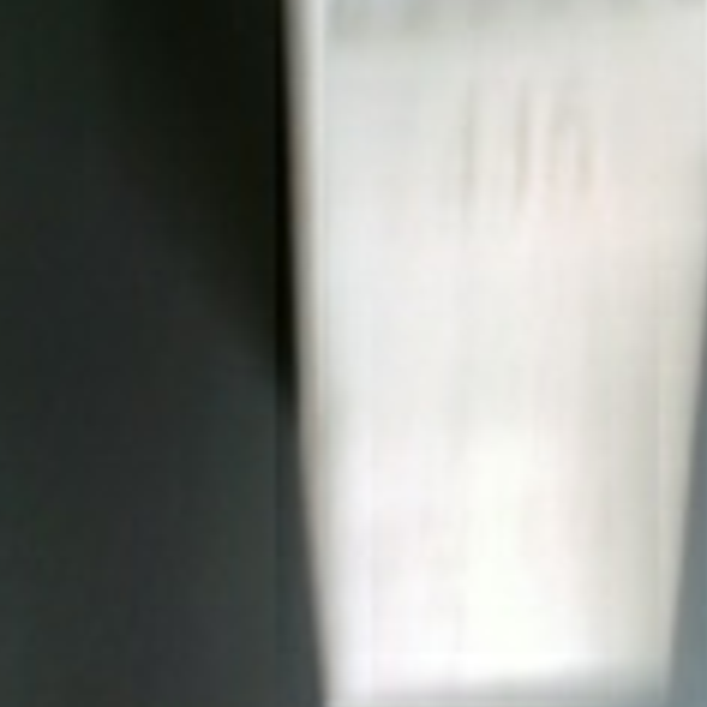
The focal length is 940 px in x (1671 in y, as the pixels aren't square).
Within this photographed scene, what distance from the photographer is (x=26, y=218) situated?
107 millimetres

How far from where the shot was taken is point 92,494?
0.117m

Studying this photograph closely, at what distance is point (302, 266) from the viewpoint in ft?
0.368

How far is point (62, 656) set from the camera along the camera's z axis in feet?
0.401

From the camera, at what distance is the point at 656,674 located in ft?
0.441

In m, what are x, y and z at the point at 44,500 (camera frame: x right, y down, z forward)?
(-0.038, 0.010, 0.116)

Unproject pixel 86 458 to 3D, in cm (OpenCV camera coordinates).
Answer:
(-3.3, 0.7, 11.6)

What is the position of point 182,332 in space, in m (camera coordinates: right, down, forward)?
(-0.020, -0.001, 0.113)

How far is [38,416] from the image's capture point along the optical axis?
0.113m

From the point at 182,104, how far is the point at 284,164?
12mm

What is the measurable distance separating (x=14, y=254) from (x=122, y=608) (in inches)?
1.17

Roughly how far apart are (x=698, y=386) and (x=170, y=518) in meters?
0.068

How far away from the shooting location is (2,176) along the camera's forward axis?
0.347ft

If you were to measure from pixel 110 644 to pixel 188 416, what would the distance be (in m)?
0.021

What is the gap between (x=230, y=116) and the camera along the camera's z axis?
107 millimetres

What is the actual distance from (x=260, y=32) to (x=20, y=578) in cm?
5.0

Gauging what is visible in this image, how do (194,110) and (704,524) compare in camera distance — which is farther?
(704,524)

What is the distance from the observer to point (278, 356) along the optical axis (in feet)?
0.378
